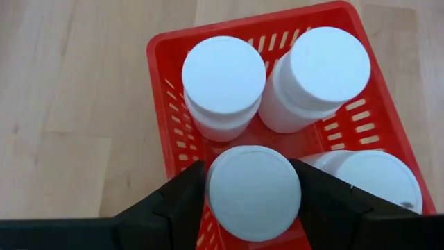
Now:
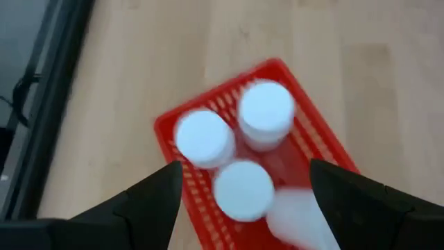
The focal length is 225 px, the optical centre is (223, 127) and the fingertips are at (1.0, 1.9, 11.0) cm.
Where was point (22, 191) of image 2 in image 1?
out of view
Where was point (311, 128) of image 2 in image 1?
[362, 110]
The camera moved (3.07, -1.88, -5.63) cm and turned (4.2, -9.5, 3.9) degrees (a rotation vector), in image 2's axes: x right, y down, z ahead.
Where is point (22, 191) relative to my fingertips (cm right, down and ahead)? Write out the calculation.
Match in image 1: out of view, so can't triangulate
Depth by eye ≈ 21.1 cm
Right of the camera ≈ -19.1 cm
Down from the camera ≈ 6.0 cm
From the fingertips = (right, down, depth) - fingertips = (-19.1, 6.0, 21.1) - (1.0, 1.9, 11.0) = (-20.1, 4.1, 10.1) cm
Between the fingers? no
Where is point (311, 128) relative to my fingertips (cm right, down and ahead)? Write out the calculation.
Match in image 1: (362, 110)
Lens distortion: small
Corrected for the turn = (362, 110) rotated by (-4.2, 9.5, -3.9) degrees = (418, 113)
Parallax in x = 418 - 311 = 107 px
Pixels from centre = 418 - 223 = 195 px
Depth = (focal length × move right - pixels from centre × move ahead) / parallax = (225 × 3.07 - 195 × (-5.63)) / 107 = (690.75 - (-1097.85)) / 107 = 1788.6 / 107 = 16.7 cm
Right of the camera = (x - centre x) × depth / focal length = (311 - 223) × 16.7 / 225 = 6.5 cm
Down from the camera = (y - centre y) × depth / focal length = (128 - 127) × 16.7 / 225 = 0.1 cm
From the fingertips = (right, down, depth) - fingertips = (6.5, 0.1, 16.7) - (1.0, 1.9, 11.0) = (5.5, -1.8, 5.7) cm
Between the fingers? no
